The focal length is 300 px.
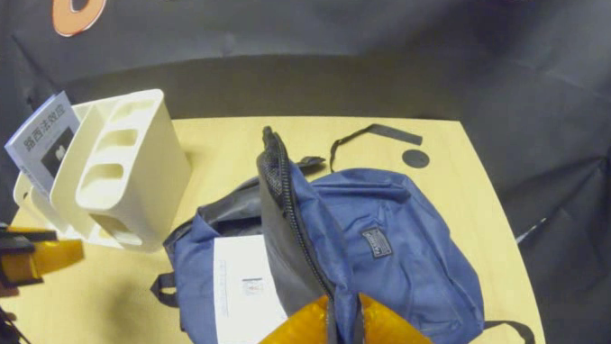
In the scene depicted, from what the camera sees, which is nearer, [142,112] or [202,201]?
[142,112]

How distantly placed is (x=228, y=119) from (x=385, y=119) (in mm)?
385

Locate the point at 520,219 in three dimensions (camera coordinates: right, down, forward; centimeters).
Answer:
(64.0, 14.9, 71.0)

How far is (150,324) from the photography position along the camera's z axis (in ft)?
1.137

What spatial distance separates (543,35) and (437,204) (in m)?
0.465

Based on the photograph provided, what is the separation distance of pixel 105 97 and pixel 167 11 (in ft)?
1.125

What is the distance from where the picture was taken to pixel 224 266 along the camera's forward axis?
0.378m

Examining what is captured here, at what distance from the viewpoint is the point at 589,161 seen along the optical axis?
507 mm

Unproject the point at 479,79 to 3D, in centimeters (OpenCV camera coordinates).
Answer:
(35.8, -23.2, 52.3)

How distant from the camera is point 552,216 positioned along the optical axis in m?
0.645

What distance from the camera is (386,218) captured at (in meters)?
0.405

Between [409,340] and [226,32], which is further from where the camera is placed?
[226,32]

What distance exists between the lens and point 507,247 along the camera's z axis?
38.3 centimetres

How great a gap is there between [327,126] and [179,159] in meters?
0.332

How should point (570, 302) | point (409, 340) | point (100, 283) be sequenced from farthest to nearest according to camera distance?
point (570, 302) > point (100, 283) > point (409, 340)

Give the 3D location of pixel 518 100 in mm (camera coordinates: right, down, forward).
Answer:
(463, -195, 519)

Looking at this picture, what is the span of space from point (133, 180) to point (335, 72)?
0.440m

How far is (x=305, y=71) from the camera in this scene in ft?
1.920

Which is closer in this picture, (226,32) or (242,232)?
(242,232)

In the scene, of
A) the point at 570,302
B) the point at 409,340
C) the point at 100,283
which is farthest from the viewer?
the point at 570,302

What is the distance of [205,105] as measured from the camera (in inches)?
27.45

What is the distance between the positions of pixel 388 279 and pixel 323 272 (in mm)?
232

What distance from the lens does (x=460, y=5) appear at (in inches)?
16.11
